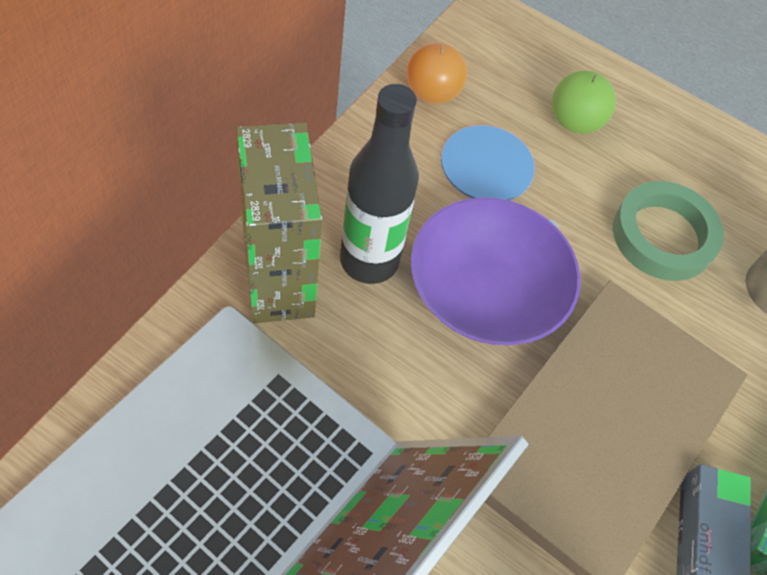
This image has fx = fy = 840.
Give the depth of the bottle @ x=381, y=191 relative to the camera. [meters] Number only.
0.700
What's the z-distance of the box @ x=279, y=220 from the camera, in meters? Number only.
0.654
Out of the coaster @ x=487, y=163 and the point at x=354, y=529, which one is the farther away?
coaster @ x=487, y=163
